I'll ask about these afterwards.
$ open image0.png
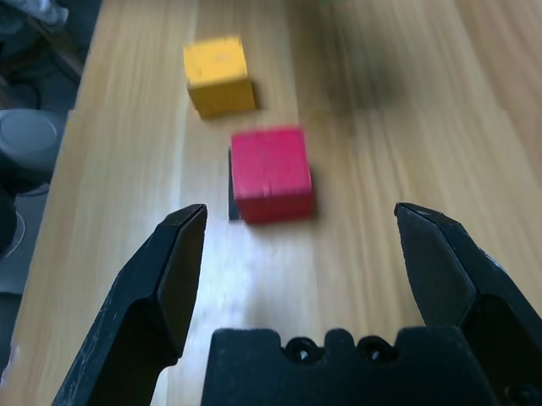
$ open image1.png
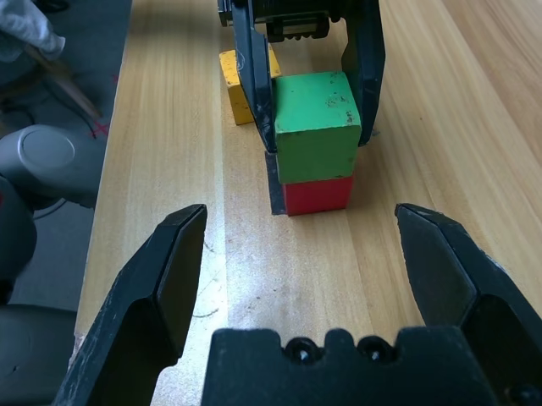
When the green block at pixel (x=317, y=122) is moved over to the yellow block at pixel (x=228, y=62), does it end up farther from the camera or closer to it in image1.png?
farther
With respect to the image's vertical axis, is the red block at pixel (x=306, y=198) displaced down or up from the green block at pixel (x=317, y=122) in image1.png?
down
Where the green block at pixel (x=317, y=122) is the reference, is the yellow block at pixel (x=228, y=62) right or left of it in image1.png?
left
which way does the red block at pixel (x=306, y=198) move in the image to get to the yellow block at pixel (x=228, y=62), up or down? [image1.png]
up
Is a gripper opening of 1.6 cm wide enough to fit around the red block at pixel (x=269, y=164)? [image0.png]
no
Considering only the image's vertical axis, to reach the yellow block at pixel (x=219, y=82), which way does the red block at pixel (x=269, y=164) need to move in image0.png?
up
